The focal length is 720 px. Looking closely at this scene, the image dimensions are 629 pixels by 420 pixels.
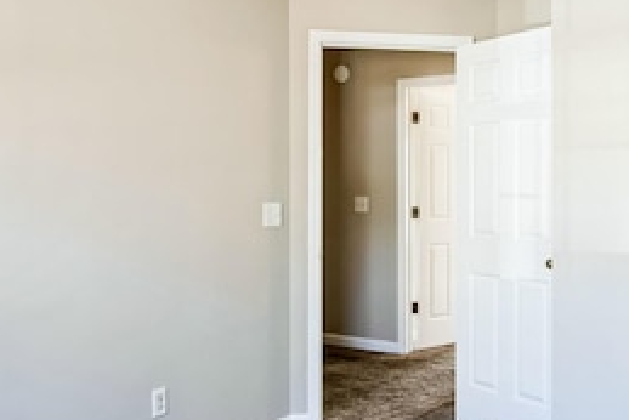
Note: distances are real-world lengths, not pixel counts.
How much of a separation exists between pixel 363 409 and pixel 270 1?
2.28 metres

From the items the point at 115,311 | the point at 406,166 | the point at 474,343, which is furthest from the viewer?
the point at 406,166

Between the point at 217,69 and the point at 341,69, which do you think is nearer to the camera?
the point at 217,69

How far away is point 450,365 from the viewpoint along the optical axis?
498 cm

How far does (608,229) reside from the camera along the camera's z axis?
274cm

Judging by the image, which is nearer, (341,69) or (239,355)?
(239,355)

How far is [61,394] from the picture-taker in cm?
293

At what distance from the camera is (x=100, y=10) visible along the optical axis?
303cm

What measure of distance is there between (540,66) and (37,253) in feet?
7.38

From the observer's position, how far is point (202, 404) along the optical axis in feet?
11.3

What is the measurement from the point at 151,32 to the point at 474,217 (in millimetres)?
1756

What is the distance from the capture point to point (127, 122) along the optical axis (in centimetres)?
312

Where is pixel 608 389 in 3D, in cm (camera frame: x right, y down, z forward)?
(120, 74, 276)

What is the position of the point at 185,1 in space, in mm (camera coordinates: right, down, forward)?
(-535, -925, 3336)

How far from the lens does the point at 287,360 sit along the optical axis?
3847 millimetres

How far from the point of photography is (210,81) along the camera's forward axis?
135 inches

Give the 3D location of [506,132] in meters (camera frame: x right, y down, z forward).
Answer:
(0.97, -0.39, 3.47)

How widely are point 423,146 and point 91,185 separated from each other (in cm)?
299

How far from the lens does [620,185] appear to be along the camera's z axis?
2.71 m

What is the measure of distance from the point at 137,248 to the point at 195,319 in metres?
0.46

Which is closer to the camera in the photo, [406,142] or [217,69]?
[217,69]

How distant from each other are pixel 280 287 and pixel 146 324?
79cm

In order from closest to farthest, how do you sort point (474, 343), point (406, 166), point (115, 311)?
1. point (115, 311)
2. point (474, 343)
3. point (406, 166)
